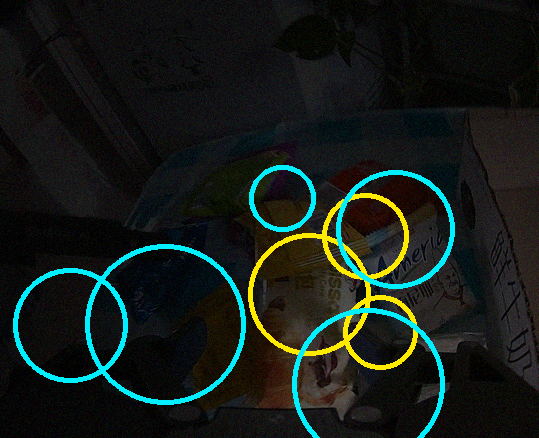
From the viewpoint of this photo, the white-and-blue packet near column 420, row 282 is 17 cm away.
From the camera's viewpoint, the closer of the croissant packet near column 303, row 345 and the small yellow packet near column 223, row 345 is the croissant packet.
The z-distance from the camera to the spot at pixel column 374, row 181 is 24 cm.
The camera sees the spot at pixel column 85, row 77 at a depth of 60 cm.
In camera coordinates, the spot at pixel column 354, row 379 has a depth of 14 cm.
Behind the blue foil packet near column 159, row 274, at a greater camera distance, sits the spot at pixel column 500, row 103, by 21 cm.
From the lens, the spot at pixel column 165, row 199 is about 37 cm away.
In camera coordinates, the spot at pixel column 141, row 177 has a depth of 81 cm.
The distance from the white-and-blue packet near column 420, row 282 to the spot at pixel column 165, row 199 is 30 cm.
